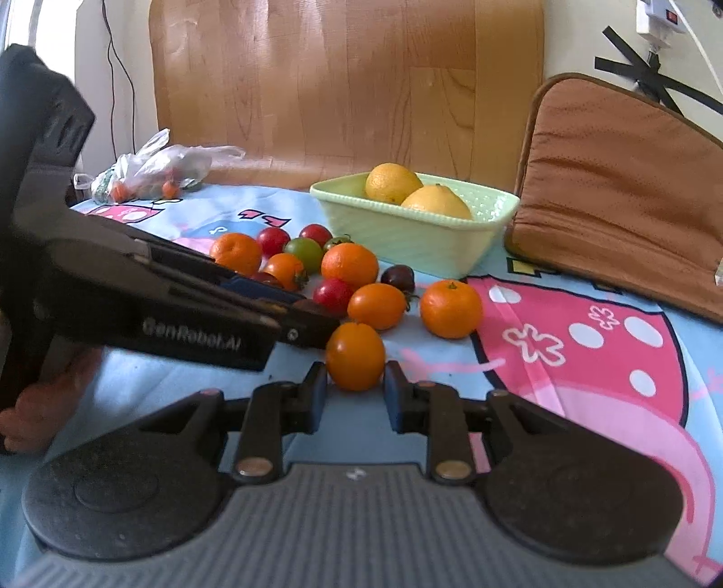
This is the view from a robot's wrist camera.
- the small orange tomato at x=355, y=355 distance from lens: 14.3 centimetres
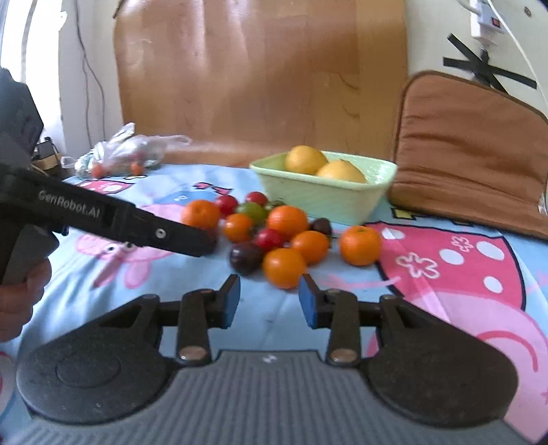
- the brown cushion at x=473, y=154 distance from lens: 34.3 centimetres
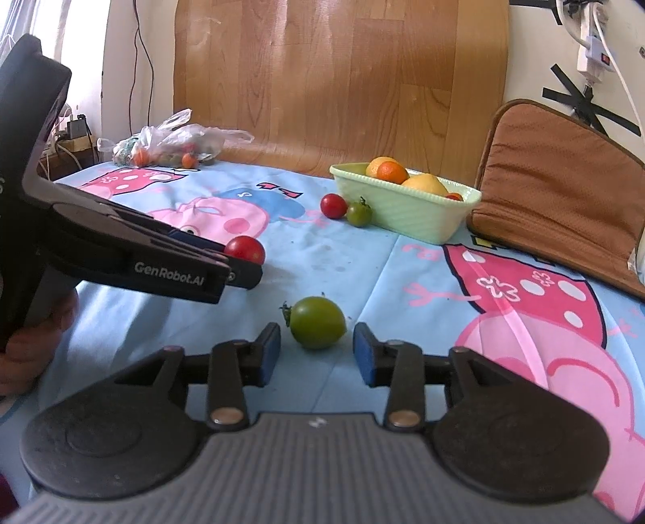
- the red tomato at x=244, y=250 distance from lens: 20.7 centimetres
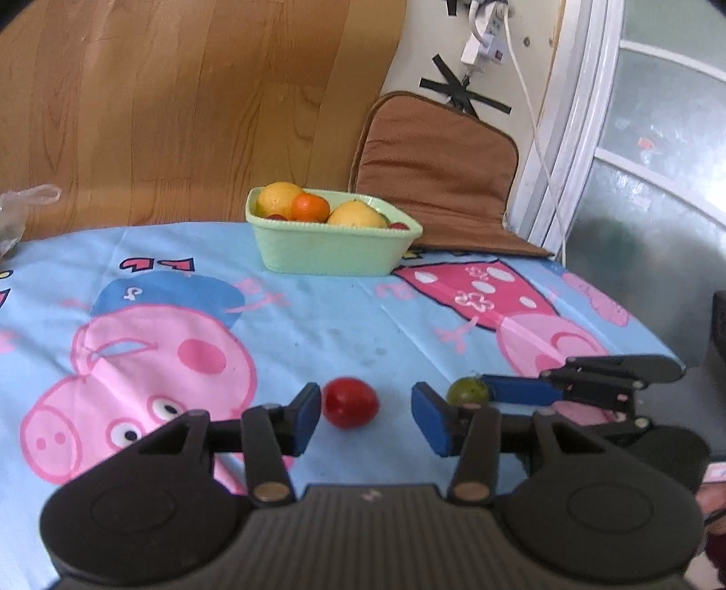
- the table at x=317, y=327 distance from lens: 24.5 centimetres
